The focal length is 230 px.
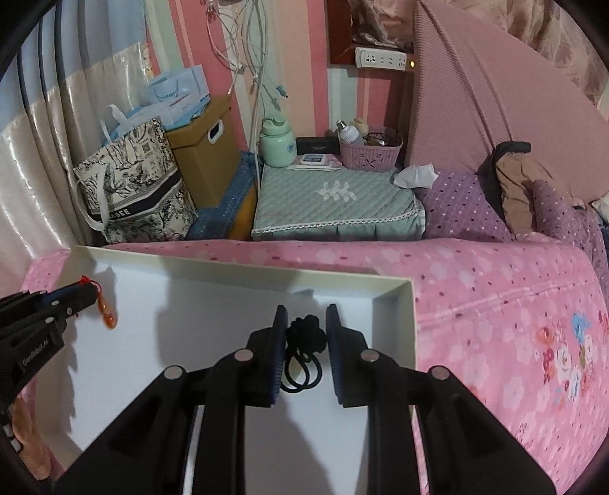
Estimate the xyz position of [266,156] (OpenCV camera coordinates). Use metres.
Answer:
(-0.123, -0.299, 0.706)

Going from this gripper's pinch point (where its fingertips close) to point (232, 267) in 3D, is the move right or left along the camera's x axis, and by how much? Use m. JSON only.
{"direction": "left", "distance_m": 0.048}

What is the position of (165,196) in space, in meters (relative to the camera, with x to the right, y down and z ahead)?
(-0.309, -0.118, 0.447)

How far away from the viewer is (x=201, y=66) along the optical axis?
1.622 feet

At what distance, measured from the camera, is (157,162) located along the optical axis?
0.395m

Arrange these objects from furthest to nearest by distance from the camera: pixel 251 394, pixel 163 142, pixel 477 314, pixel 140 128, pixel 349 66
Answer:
1. pixel 349 66
2. pixel 163 142
3. pixel 140 128
4. pixel 477 314
5. pixel 251 394

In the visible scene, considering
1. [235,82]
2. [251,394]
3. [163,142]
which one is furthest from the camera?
[235,82]

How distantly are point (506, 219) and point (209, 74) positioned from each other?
977mm

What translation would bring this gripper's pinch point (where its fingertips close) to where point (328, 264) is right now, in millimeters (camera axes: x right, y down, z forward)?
(17, -25, 48)

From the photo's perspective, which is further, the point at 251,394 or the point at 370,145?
the point at 370,145

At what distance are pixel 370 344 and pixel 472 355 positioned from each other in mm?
81

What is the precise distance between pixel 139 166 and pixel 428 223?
675mm

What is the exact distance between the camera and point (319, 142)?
2.382ft

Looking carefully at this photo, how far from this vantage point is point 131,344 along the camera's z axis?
0.477ft

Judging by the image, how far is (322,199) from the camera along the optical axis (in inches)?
25.02

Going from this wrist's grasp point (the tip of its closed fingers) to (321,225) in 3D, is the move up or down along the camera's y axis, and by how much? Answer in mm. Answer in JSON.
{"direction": "up", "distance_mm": 95}

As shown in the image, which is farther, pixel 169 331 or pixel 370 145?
pixel 370 145

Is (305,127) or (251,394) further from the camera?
(305,127)

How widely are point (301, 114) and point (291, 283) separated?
689 millimetres

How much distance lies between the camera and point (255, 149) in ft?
2.576

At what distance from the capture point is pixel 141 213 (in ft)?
1.360

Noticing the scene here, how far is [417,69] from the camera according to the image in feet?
1.388

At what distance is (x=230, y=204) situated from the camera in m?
0.662

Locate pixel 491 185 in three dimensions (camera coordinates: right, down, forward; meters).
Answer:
(0.581, -0.201, 0.543)

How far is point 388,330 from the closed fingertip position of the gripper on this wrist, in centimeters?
5.7

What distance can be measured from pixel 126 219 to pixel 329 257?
0.500 metres

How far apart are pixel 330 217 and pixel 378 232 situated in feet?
0.421
